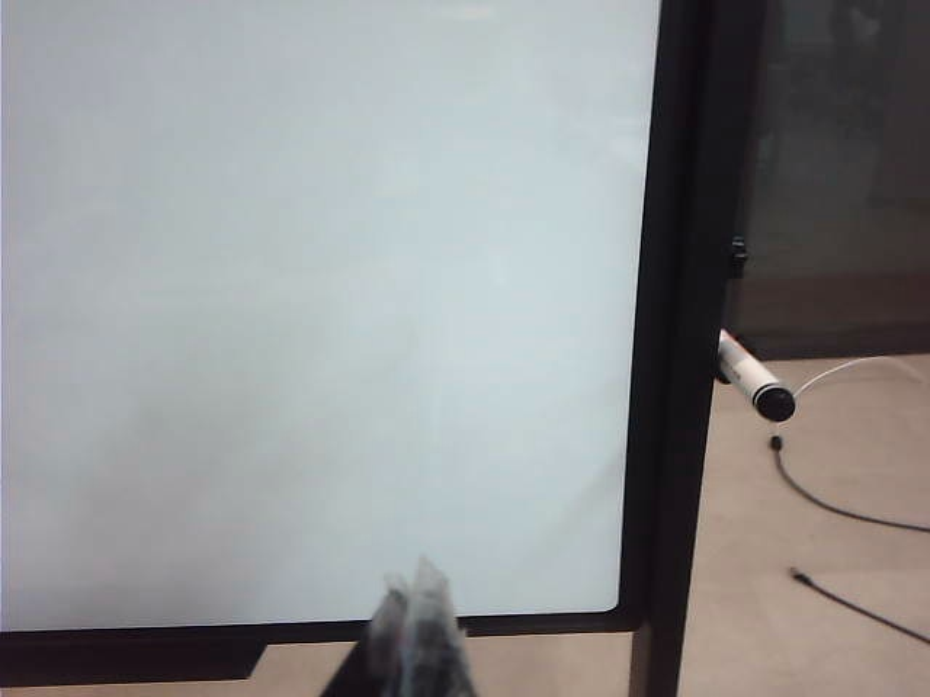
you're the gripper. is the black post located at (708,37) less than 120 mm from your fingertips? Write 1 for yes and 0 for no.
0

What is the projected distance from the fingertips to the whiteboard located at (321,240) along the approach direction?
Roughly 215 mm

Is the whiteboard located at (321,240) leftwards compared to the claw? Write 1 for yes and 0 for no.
1

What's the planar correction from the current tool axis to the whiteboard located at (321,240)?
64 mm to the left; 33 mm down

